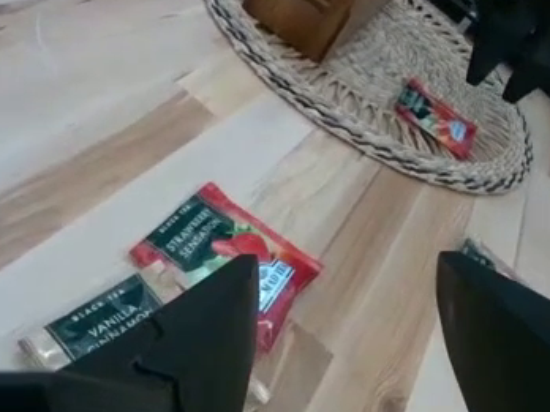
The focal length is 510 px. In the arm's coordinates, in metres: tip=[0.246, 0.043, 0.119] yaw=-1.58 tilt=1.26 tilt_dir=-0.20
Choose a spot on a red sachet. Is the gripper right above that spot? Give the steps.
Red sachet: pixel (209, 232)
Going straight down, the gripper lands: below the picture
Offset right in the picture ≈ -0.001 m
Offset up in the picture ≈ 0.109 m
Picture right, in the arm's axes = (cos(yaw), sin(yaw)) = (cos(-1.58), sin(-1.58)) = (-0.009, -1.000)
Picture up, in the arm's axes = (-sin(yaw), cos(yaw)) = (1.000, -0.009)
Move = offset right · picture right + offset up · picture up = -0.001 · (-0.009, -1.000) + 0.109 · (1.000, -0.009) = (0.109, 0.000) m
New position = tip + move = (0.246, 0.043) + (0.109, 0.000) = (0.355, 0.043) m
Distance to move = √(0.109² + 0.000²) = 0.109 m
Lined up (within 0.02 m)? 0.109 ≥ 0.02, so no
